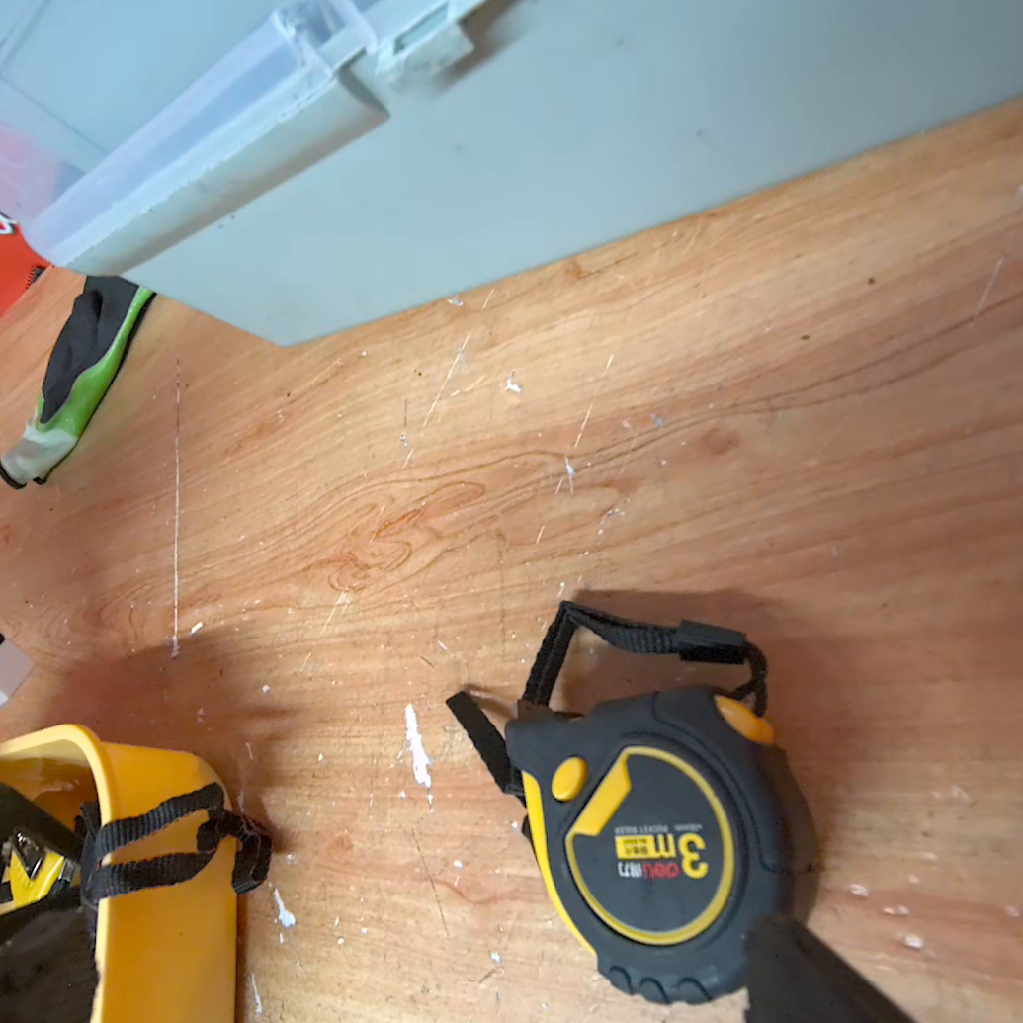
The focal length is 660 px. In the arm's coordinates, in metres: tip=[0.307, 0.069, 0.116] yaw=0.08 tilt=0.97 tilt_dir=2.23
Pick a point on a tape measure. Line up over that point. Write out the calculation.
Tape measure: pixel (668, 829)
Going straight down, the gripper lands at: (629, 901)
Error right in the image ≈ 0.010 m
Error up in the image ≈ 0.015 m
Image right, in the arm's axes = (cos(yaw), sin(yaw)) = (cos(0.08), sin(0.08)) = (0.997, 0.080)
Image up, in the arm's axes = (-sin(yaw), cos(yaw)) = (-0.080, 0.997)
Move = error right * image right + error up * image up = 0.010 * (0.997, 0.080) + 0.015 * (-0.080, 0.997) = (0.009, 0.016) m
New position = tip + move = (0.307, 0.069) + (0.009, 0.016) = (0.316, 0.085) m
Length of the move = sqrt(0.009^2 + 0.016^2) = 0.018 m
Lined up to begin with (within 0.02 m)? 0.018 < 0.02, so yes
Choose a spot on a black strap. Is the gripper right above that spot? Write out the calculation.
Black strap: pixel (108, 879)
Going straight down, the gripper lands at: (629, 901)
Error right in the image ≈ -0.170 m
Error up in the image ≈ -0.005 m, after correcting for the viewing angle (in raw pixels, the point is above the landing spot)
Image right, in the arm's axes = (cos(yaw), sin(yaw)) = (cos(0.08), sin(0.08)) = (0.997, 0.080)
Image up, in the arm's axes = (-sin(yaw), cos(yaw)) = (-0.080, 0.997)
Move = error right * image right + error up * image up = -0.170 * (0.997, 0.080) + (-0.005) * (-0.080, 0.997) = (-0.169, -0.019) m
New position = tip + move = (0.307, 0.069) + (-0.169, -0.019) = (0.138, 0.050) m
Length of the move = sqrt((-0.169)^2 + (-0.019)^2) = 0.170 m
Lined up (within 0.02 m)? 0.170 >= 0.02, so no
